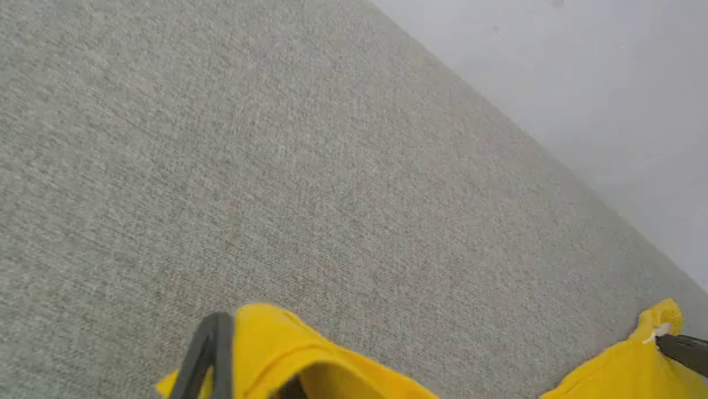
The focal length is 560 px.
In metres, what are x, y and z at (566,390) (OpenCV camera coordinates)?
(0.093, 0.084, 0.261)

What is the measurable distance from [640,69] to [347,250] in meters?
0.45

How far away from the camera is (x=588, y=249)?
0.37 metres

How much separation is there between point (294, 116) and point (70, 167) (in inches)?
3.88

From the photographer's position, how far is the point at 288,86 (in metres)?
0.23

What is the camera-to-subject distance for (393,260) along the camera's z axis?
8.78 inches

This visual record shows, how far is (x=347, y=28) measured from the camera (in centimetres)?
30.8

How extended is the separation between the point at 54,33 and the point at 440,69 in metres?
0.24

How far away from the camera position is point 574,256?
0.34 meters

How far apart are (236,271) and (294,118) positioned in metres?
0.08

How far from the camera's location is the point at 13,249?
0.13 metres

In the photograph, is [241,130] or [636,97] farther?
[636,97]

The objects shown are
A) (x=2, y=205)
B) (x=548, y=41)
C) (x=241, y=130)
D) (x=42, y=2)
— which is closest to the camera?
(x=2, y=205)

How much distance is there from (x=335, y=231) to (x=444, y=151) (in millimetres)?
112

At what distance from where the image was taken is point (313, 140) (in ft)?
0.75

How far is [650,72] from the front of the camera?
1.815 feet

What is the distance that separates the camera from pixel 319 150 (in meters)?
0.23

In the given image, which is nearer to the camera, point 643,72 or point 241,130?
point 241,130

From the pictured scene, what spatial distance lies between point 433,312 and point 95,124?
5.52 inches

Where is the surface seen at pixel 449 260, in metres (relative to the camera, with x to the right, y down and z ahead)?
(0.040, 0.026, 0.250)

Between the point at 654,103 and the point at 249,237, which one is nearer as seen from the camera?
the point at 249,237

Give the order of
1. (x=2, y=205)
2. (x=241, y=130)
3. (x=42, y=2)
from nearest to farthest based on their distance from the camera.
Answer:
1. (x=2, y=205)
2. (x=42, y=2)
3. (x=241, y=130)

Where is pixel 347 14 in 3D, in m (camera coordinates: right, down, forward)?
(-0.005, -0.100, 0.320)
